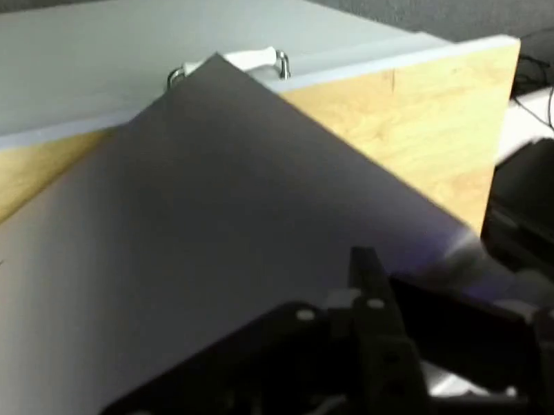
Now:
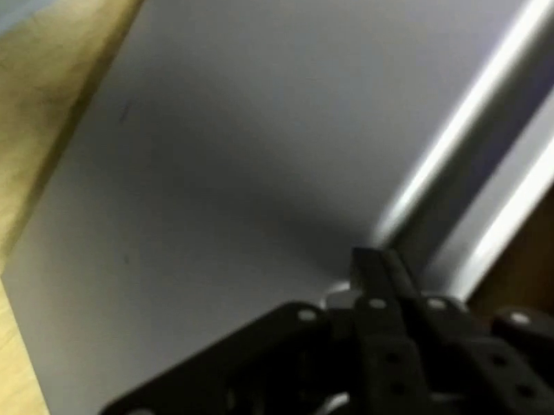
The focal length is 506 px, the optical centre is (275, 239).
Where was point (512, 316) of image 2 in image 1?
on the gripper
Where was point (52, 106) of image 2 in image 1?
out of view
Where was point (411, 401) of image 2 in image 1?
on the gripper
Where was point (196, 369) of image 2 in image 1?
on the gripper
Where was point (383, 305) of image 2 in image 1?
on the gripper
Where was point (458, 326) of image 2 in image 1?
on the gripper
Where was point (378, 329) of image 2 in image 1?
on the gripper
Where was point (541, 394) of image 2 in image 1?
on the gripper
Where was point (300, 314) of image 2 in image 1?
on the gripper
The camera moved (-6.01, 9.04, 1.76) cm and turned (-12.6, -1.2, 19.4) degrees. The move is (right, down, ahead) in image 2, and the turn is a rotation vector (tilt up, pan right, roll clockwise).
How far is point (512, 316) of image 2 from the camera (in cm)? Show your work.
Same point in image 1: it moves with the camera, so can't triangulate
Estimated depth ≈ 12.1 cm
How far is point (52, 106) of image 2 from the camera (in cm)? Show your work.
Same point in image 1: out of view, so can't triangulate
Estimated depth ≈ 38.3 cm
